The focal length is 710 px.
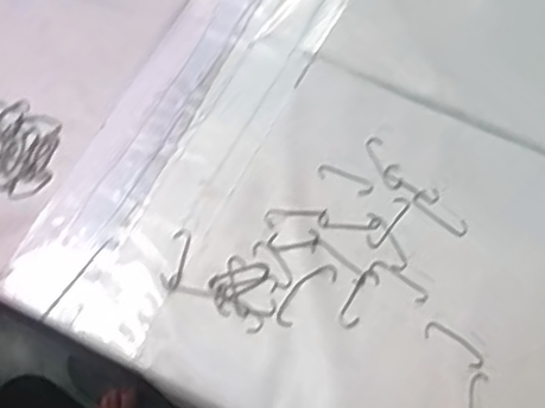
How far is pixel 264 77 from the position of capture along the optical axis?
1.721 ft

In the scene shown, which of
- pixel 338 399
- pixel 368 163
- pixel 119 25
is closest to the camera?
pixel 338 399

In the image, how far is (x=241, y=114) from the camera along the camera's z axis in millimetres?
512

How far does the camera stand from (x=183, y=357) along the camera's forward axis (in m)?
0.449

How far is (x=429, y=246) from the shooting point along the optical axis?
18.69 inches

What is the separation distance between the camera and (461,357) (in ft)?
1.460

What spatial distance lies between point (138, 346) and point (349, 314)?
5.42 inches

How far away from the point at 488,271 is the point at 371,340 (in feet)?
0.305

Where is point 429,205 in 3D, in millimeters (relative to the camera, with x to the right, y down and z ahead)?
(108, 1, 485)

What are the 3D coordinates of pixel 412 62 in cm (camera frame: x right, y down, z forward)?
(10.6, -10.7, 53.1)

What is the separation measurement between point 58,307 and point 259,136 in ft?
0.588

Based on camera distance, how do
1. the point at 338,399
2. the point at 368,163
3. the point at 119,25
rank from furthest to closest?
the point at 119,25, the point at 368,163, the point at 338,399

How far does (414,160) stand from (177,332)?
0.664ft

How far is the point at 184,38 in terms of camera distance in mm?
539

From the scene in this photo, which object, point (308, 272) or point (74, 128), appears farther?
point (74, 128)

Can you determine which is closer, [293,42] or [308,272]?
[308,272]

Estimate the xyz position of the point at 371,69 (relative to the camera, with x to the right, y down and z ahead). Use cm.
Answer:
(7.4, -10.1, 52.9)

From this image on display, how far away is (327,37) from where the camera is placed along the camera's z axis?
1.766 feet

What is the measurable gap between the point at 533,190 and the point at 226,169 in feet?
0.703

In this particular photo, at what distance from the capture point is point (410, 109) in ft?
1.691

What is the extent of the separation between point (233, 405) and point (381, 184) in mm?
180

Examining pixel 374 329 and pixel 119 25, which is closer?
pixel 374 329

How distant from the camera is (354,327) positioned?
45.4 cm
